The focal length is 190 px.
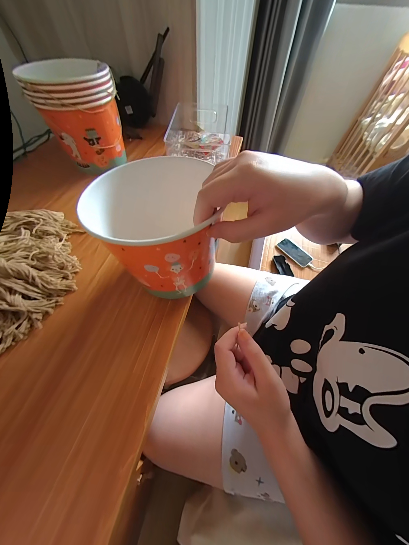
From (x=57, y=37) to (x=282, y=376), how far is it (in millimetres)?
975

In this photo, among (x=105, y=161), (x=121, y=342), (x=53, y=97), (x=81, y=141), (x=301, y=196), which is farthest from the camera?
(x=105, y=161)

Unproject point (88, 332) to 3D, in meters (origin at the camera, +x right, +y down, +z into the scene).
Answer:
(-0.165, 0.085, 0.264)

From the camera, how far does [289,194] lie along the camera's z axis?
0.160 meters

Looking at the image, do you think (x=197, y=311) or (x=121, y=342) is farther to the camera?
(x=197, y=311)

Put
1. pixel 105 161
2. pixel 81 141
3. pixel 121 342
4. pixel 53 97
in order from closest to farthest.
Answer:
pixel 121 342
pixel 53 97
pixel 81 141
pixel 105 161

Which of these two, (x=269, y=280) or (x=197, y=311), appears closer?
(x=269, y=280)

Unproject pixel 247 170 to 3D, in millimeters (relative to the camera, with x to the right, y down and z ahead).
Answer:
(35, -82, 150)

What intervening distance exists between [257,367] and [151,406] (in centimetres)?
13.0

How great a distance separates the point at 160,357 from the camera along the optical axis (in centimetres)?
25.6

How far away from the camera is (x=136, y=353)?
0.854 ft

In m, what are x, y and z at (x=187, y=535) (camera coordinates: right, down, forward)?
(-0.032, 0.502, 0.354)

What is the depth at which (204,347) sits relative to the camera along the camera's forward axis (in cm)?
52.3

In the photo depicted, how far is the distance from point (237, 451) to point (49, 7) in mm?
1068

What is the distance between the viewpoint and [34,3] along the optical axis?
0.450 meters

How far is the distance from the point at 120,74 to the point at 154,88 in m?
0.093

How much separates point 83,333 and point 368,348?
350 mm

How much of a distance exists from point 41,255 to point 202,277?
0.844 ft

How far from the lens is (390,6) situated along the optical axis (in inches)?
43.26

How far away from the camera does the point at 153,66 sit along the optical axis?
48.5cm

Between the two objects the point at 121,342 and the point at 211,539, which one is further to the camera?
the point at 211,539

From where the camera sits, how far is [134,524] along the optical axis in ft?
1.580

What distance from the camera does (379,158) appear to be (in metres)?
1.007
